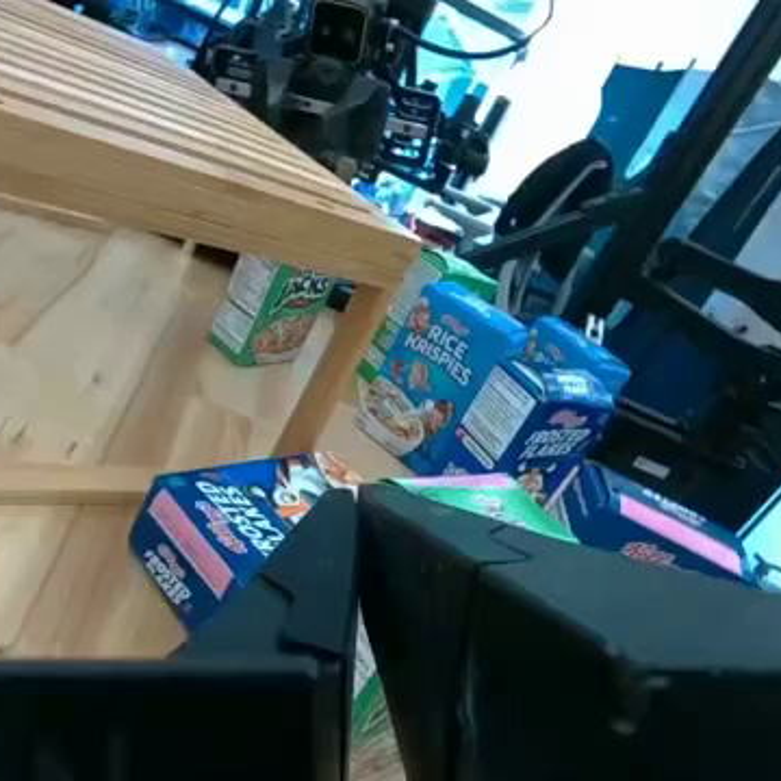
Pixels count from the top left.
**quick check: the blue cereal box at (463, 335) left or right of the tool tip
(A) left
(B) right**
(B) right

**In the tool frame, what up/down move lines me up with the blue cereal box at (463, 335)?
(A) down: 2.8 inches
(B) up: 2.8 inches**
(A) down: 2.8 inches

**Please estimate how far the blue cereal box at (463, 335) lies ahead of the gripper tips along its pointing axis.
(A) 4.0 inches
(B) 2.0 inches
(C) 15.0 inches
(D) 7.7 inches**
(C) 15.0 inches

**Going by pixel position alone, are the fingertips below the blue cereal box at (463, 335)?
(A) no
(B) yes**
(B) yes

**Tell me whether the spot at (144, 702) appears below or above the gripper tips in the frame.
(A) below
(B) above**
(A) below

